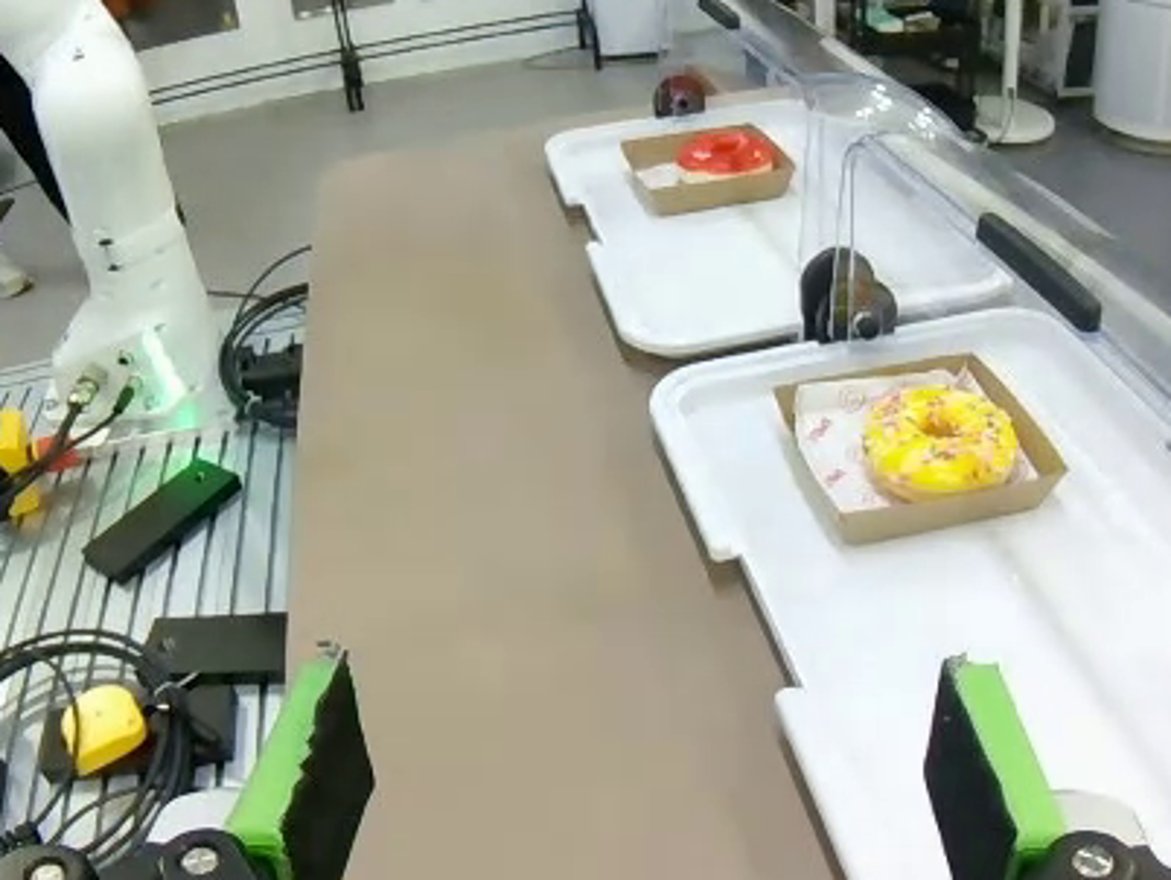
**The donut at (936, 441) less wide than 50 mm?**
No

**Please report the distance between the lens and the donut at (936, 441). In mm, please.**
600 mm

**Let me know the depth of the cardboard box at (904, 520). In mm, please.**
572 mm

